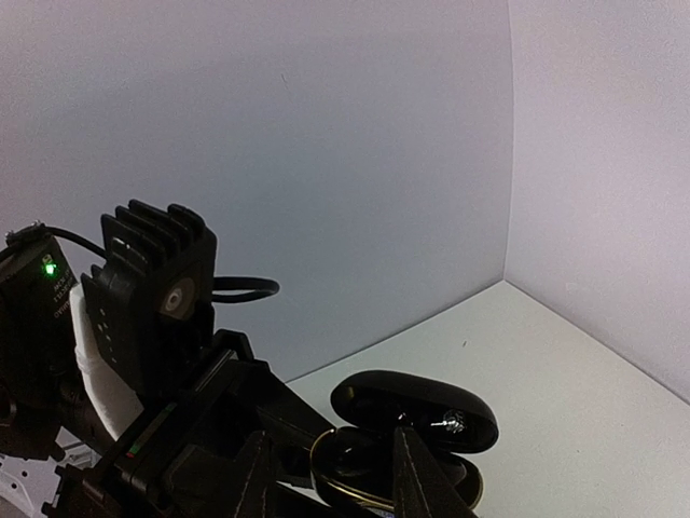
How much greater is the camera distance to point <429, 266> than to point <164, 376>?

20.5 in

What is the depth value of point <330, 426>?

5.1 in

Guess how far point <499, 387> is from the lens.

19.8 in

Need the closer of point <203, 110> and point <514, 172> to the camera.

Point <203, 110>

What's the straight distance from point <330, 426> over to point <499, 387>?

18.4 in

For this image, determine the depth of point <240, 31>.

13.7 in

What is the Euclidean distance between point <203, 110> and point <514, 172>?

21.4 in

